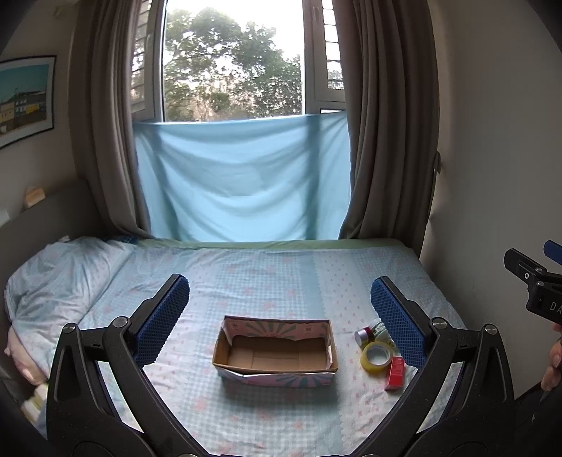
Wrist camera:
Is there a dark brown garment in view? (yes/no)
no
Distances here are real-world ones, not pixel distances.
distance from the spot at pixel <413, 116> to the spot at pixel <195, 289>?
They're about 125.1cm apart.
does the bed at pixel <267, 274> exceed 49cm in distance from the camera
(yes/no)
yes
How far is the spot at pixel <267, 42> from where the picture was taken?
It's 89.9cm away.
